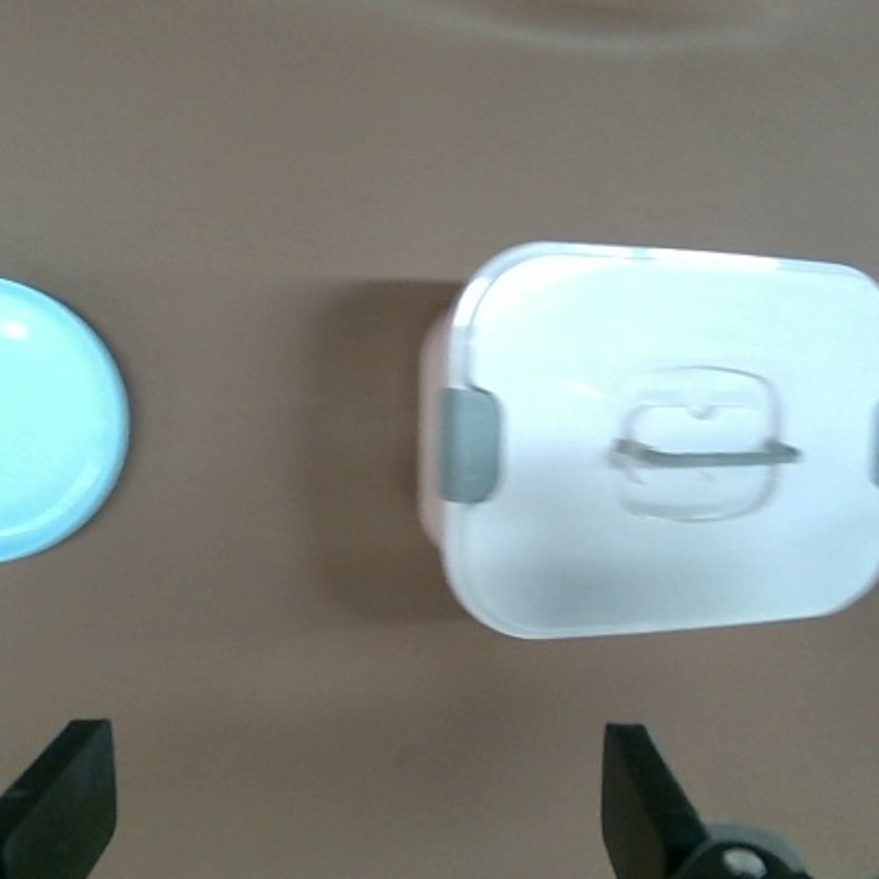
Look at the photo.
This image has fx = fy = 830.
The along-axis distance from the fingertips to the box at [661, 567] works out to 36 centimetres.
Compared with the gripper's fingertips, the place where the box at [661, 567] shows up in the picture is higher.
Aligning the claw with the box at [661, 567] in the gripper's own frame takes 17 centimetres to the right and 4 centimetres down.
